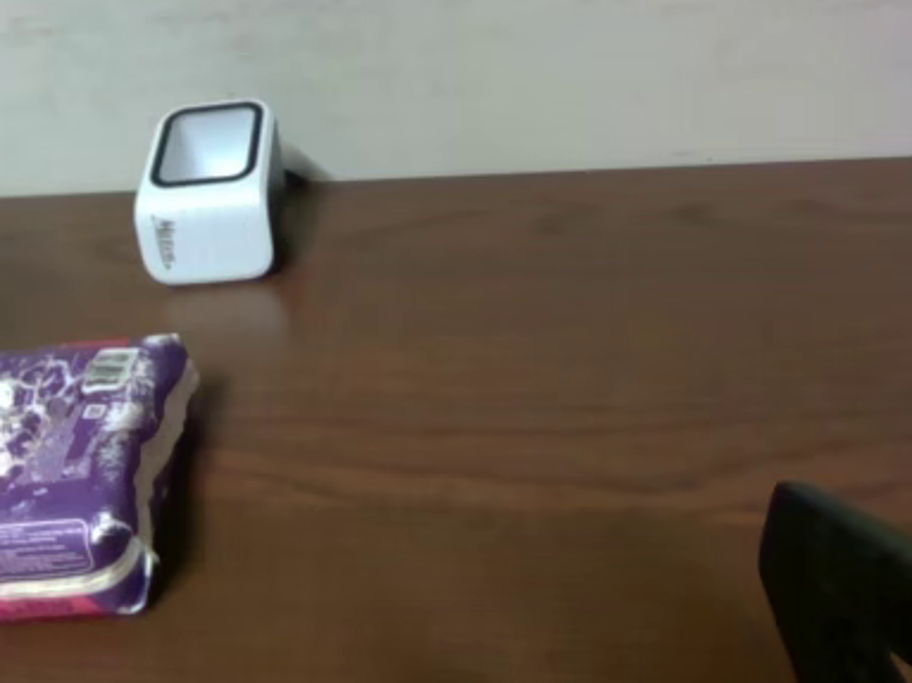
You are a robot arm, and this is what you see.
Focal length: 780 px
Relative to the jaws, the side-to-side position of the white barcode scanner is 3.6 in left.
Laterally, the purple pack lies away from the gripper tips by 5.1 in left.
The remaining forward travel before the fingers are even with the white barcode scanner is 15.9 in.
